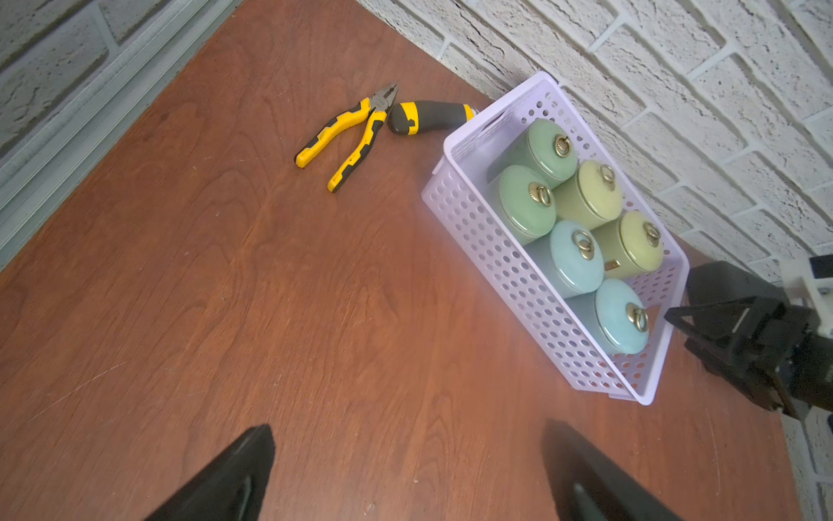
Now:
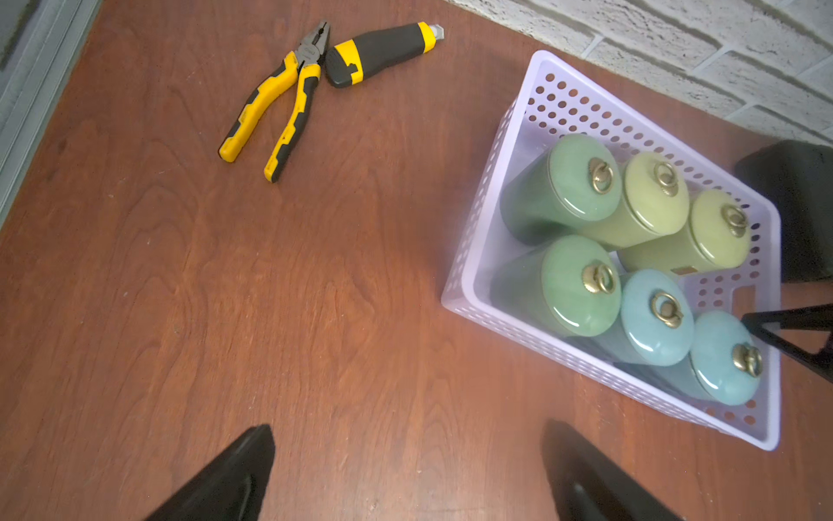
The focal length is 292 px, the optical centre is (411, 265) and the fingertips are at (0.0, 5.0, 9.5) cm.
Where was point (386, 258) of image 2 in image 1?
[413, 278]
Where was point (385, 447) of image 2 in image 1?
[389, 450]
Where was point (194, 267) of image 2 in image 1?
[251, 245]
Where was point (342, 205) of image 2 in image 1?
[384, 225]
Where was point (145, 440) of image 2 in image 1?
[171, 394]
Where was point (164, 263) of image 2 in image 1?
[226, 236]
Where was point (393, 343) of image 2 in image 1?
[409, 353]
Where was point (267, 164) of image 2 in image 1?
[333, 177]
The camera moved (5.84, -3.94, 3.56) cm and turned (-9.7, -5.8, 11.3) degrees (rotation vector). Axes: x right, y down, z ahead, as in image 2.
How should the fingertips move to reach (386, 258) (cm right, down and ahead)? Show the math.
Same point in image 1: (413, 278)
Lens distortion: small
With the camera's turn undone = (413, 278) rotated by (9.7, 5.8, -11.3) degrees = (440, 225)
Disparity in x = 440 - 386 = 54 px
Pixels from centre = 440 - 411 = 29 px
Depth = (focal length * move right - pixels from centre * move ahead) / disparity = (292 * 5.84 - 29 * 3.56) / 54 = (1705.28 - 103.24) / 54 = 1602.04 / 54 = 29.7 cm
Right of the camera = (x - centre x) * depth / focal length = (386 - 411) * 29.7 / 292 = -2.5 cm
Down from the camera = (y - centre y) * depth / focal length = (258 - 265) * 29.7 / 292 = -0.7 cm
From the fingertips = (right, down, depth) - fingertips = (-2.5, -0.7, 29.7) - (0.0, 5.0, 9.5) = (-2.5, -5.7, 20.2) cm
Is that point where the fingertips would close? no
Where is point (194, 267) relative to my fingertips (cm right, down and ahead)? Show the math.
Same point in image 1: (251, 245)
Lens distortion: small
With the camera's turn undone = (251, 245) rotated by (9.7, 5.8, -11.3) degrees = (280, 225)
Disparity in x = 280 - 194 = 86 px
Pixels from centre = 280 - 411 = -131 px
Depth = (focal length * move right - pixels from centre * move ahead) / disparity = (292 * 5.84 - (-131) * 3.56) / 86 = (1705.28 - (-466.36)) / 86 = 2171.64 / 86 = 25.3 cm
Right of the camera = (x - centre x) * depth / focal length = (194 - 411) * 25.3 / 292 = -18.8 cm
Down from the camera = (y - centre y) * depth / focal length = (267 - 265) * 25.3 / 292 = 0.2 cm
From the fingertips = (right, down, depth) - fingertips = (-18.8, 0.2, 25.3) - (0.0, 5.0, 9.5) = (-18.8, -4.8, 15.8) cm
Is that point where the fingertips would close? no
